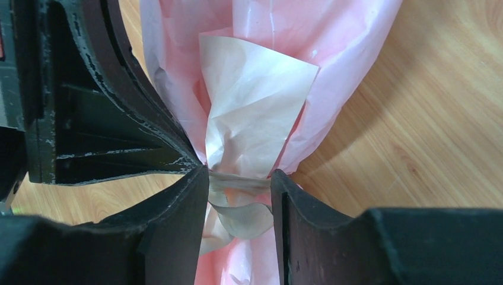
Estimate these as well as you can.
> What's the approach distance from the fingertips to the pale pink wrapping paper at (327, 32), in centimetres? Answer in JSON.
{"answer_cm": 3.5}
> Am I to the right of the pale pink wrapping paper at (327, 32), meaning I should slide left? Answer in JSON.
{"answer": false}
